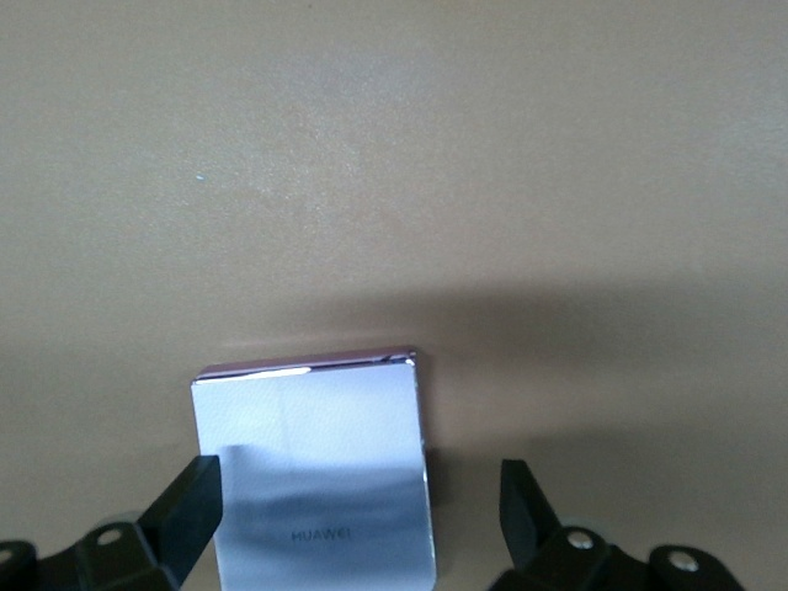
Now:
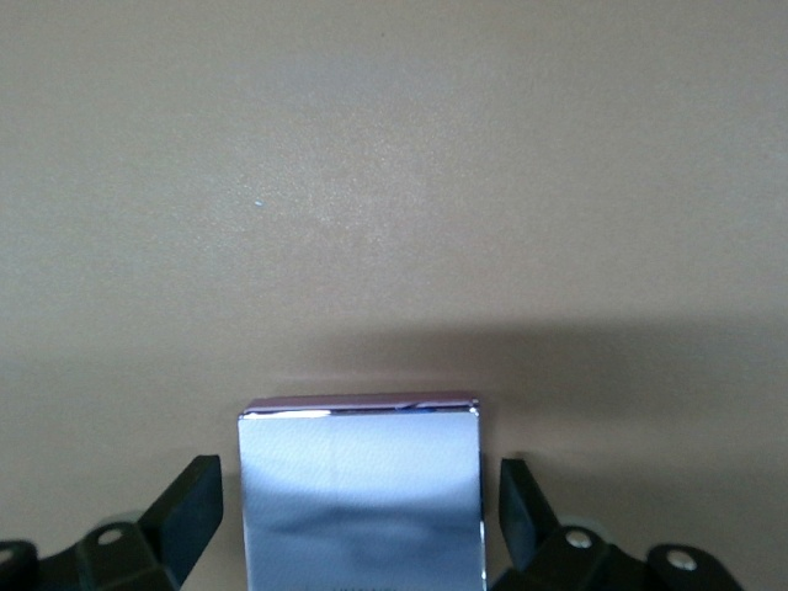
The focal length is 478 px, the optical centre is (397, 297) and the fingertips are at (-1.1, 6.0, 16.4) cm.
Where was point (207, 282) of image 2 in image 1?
[155, 256]
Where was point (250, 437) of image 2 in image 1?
[204, 401]
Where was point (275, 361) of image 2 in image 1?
[226, 328]
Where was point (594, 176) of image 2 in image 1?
[516, 139]
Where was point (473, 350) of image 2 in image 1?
[412, 308]
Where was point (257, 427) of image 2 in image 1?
[210, 390]
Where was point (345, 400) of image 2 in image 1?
[293, 361]
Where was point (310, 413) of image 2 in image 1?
[260, 373]
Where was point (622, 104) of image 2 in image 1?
[540, 68]
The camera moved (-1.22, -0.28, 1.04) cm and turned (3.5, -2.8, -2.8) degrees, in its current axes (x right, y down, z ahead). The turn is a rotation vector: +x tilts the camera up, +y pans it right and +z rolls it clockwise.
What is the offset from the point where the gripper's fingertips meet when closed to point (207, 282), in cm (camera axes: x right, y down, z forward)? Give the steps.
In image 1: (155, 256)
Lens distortion: small
With the camera's turn undone = (155, 256) rotated by (-3.5, 2.8, 2.8) degrees = (186, 275)
Disparity in x = 186 − 207 = -21 px
Pixels from centre = 186 − 397 = -211 px
Depth = (focal length × move right − pixels from centre × move ahead) / disparity = (478 × (-1.22) − (-211) × 1.04) / (-21) = (-583.16 − (-219.44)) / (-21) = -363.72 / (-21) = 17.3 cm
Right of the camera = (x − centre x) × depth / focal length = (207 − 397) × 17.3 / 478 = -6.9 cm
Down from the camera = (y − centre y) × depth / focal length = (282 − 297) × 17.3 / 478 = -0.5 cm
From the fingertips = (right, down, depth) − fingertips = (-6.9, -0.5, 17.3) − (-1.1, 6.0, 16.4) = (-5.8, -6.5, 0.9) cm
Is that point where the fingertips would close? no
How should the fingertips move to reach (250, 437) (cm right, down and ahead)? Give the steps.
In image 1: (204, 401)
Lens distortion: small
With the camera's turn undone = (204, 401) rotated by (-3.5, 2.8, 2.8) degrees = (223, 421)
Disparity in x = 223 − 250 = -27 px
Pixels from centre = 223 − 397 = -174 px
Depth = (focal length × move right − pixels from centre × move ahead) / disparity = (478 × (-1.22) − (-174) × 1.04) / (-27) = (-583.16 − (-180.96)) / (-27) = -402.2 / (-27) = 14.9 cm
Right of the camera = (x − centre x) × depth / focal length = (250 − 397) × 14.9 / 478 = -4.6 cm
Down from the camera = (y − centre y) × depth / focal length = (437 − 297) × 14.9 / 478 = 4.4 cm
From the fingertips = (right, down, depth) − fingertips = (-4.6, 4.4, 14.9) − (-1.1, 6.0, 16.4) = (-3.5, -1.6, -1.5) cm
Is that point where the fingertips would close? maybe
